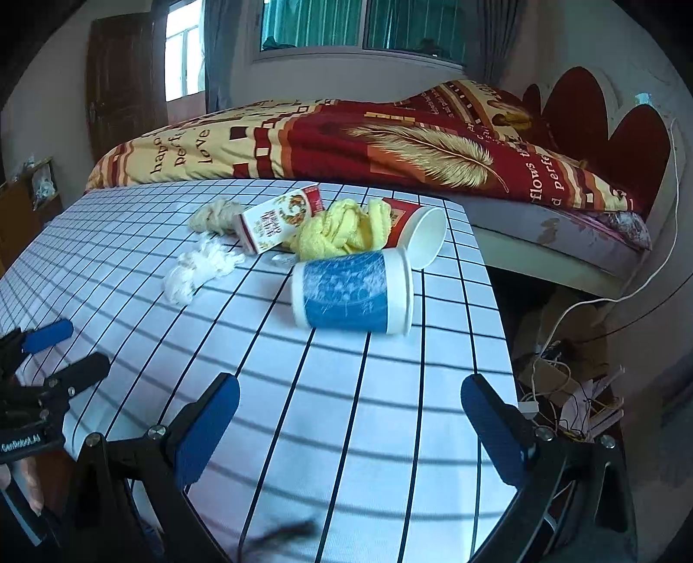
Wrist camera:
Is the red paper cup at (416, 231) less than 100 mm away from where the picture was taken? True or false?

false

At what distance from the camera does the beige crumpled wad at (212, 215) appear (mm)? Roughly is fine.

297 mm

What distance is the blue paper cup at (351, 292) from the camera at (mm)? Roughly is fine.

180 mm

Which has the larger depth value, the checked tablecloth at (346, 412) or the yellow crumpled cloth at (341, 231)?

the yellow crumpled cloth

I'd like to know which is nearer the camera: the small carton at (279, 221) or the white crumpled tissue at (199, 271).

the white crumpled tissue

